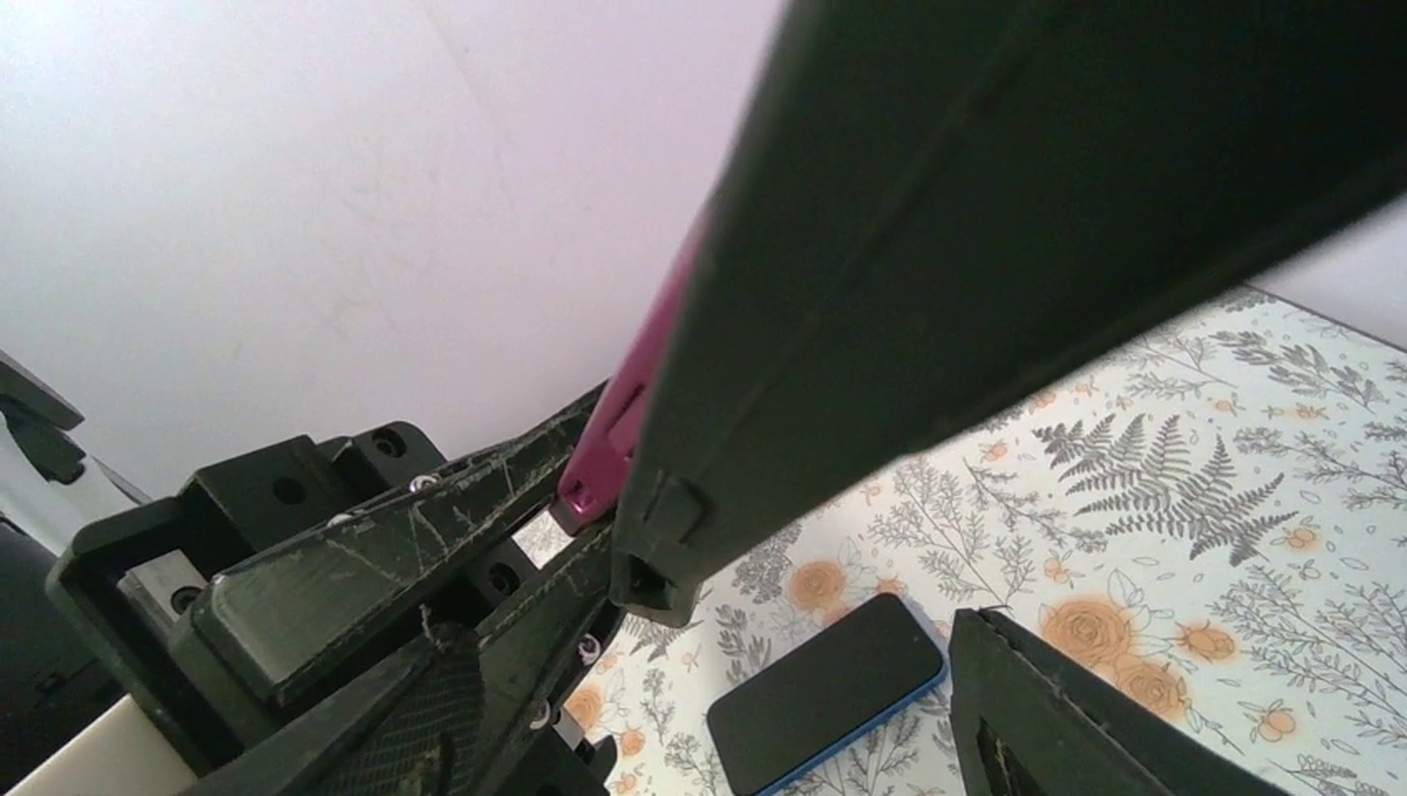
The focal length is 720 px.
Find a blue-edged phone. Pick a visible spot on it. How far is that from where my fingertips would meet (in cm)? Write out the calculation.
Where the fingertips would meet: at (720, 657), depth ≈ 9.5 cm
Blue-edged phone: at (871, 662), depth ≈ 42.8 cm
Forward = object depth - fingertip depth = 42.8 - 9.5 = 33.3 cm
Right of the fingertips ≈ 9.8 cm
Down from the fingertips ≈ 12.2 cm
Distance = √(forward² + right² + down²) = √(33.3² + 9.8² + 12.2²) = 36.8 cm
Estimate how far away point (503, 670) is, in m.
0.106
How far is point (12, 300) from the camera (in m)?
0.665
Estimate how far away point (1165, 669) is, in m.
0.362
